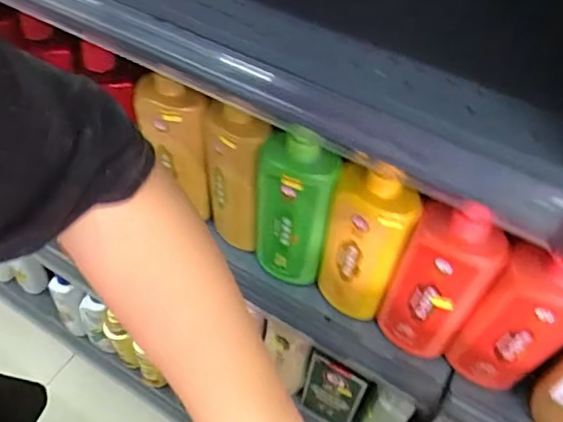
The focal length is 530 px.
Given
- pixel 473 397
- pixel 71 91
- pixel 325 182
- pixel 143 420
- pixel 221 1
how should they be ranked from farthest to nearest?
pixel 143 420 → pixel 473 397 → pixel 325 182 → pixel 221 1 → pixel 71 91

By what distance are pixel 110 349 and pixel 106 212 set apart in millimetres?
1066

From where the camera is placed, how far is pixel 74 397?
4.197ft

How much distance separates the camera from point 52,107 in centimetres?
26.6

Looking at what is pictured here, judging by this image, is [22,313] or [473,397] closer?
[473,397]

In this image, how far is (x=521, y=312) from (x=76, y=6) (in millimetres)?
502

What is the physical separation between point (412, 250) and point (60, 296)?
0.893 metres

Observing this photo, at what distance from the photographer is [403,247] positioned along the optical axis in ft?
1.766

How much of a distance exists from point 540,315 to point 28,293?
125.5 cm

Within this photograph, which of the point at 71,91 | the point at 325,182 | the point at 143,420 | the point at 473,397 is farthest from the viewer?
the point at 143,420

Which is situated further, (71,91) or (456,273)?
(456,273)

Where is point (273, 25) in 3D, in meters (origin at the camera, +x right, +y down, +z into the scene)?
(-0.007, -0.166, 0.474)

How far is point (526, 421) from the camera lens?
0.587m

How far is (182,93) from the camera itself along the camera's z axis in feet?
1.918

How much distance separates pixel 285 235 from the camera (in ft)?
2.036

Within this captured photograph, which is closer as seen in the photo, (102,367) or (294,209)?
(294,209)

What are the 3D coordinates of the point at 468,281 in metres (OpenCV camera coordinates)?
(0.180, 0.068, 0.511)

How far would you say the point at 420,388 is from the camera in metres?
0.637

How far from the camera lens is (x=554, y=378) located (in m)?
0.532

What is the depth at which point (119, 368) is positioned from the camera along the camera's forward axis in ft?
4.124

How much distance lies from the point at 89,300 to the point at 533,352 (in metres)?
0.893

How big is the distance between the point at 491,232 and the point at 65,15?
447 mm

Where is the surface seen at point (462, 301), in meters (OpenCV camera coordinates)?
(0.182, 0.091, 0.531)
